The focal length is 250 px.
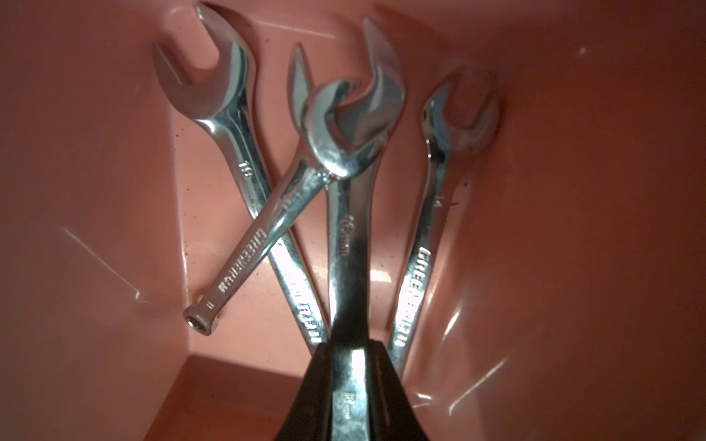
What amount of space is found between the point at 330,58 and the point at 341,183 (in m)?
0.046

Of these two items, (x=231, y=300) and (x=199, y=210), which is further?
(x=231, y=300)

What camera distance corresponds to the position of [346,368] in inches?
2.94

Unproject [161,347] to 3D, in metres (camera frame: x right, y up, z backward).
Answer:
(-0.107, -0.070, -0.142)

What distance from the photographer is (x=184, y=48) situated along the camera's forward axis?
0.313 ft

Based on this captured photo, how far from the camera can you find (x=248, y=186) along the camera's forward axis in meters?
0.110

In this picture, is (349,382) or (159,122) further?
(159,122)

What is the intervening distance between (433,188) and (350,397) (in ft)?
0.265

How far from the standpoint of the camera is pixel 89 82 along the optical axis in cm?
8.1

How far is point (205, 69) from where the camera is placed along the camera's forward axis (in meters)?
0.097

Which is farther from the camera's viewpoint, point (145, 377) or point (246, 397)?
point (246, 397)

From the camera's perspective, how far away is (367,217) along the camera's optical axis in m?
0.085

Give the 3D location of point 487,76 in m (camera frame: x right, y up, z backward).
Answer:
(0.052, 0.049, -0.093)

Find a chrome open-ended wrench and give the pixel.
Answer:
[353,213]

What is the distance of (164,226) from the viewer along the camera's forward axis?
0.121 meters

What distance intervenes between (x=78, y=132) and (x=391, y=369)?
0.120 meters

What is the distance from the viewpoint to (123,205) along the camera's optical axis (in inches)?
4.00
